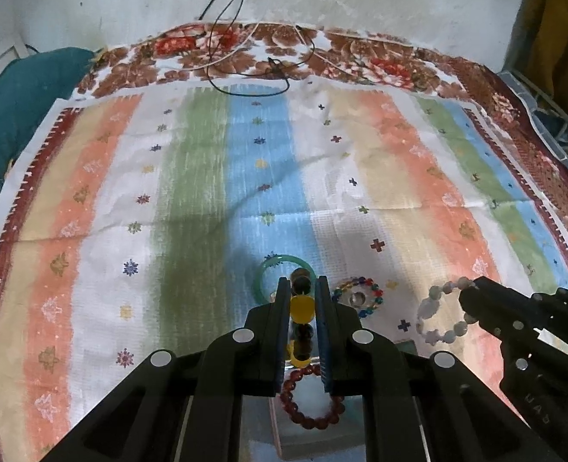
The camera is separated from the striped cloth located at (x=194, y=195) by 14.6 inches.
Comparing the floral bedspread located at (x=341, y=57) with the shallow open jewelry box located at (x=319, y=434), the nearer to the camera is the shallow open jewelry box.
Of the spot at pixel (x=382, y=301) and the spot at pixel (x=343, y=43), the more distant from the viewpoint is the spot at pixel (x=343, y=43).
